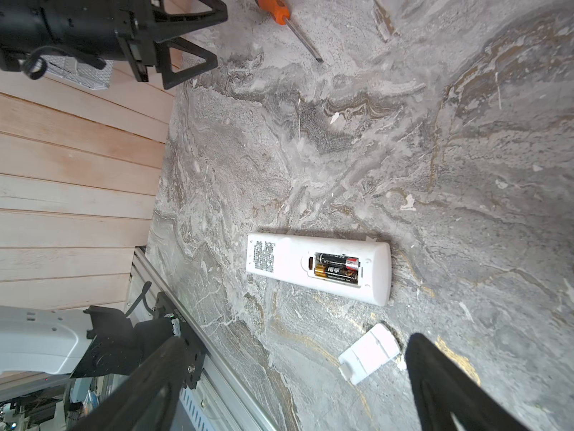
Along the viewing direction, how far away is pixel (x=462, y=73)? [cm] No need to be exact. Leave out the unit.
18
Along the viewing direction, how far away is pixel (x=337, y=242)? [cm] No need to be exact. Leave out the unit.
23
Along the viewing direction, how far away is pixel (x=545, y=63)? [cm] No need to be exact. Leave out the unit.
15
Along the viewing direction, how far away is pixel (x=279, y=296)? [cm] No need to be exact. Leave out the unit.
29
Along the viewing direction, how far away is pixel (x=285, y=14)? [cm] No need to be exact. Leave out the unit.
32
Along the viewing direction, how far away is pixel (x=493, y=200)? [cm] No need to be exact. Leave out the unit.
16
